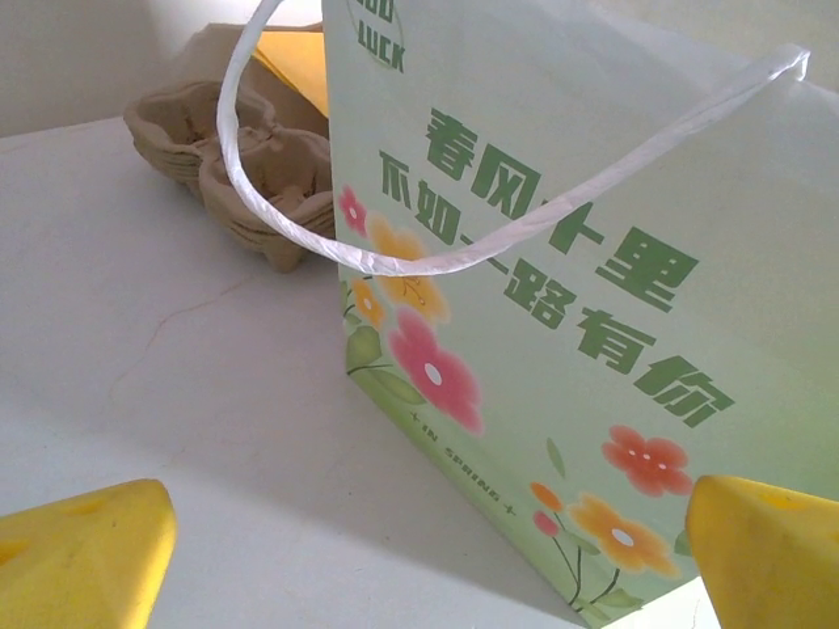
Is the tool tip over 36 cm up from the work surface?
no
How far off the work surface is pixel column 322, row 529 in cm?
0
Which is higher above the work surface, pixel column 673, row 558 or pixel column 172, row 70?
pixel column 673, row 558
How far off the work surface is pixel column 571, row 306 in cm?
19
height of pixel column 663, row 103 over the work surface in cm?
25
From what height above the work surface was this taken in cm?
29
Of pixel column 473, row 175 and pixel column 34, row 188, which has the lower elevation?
pixel column 34, row 188
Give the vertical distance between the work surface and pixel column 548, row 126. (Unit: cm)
23
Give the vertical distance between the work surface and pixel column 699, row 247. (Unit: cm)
22
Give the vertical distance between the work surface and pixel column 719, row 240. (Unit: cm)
23
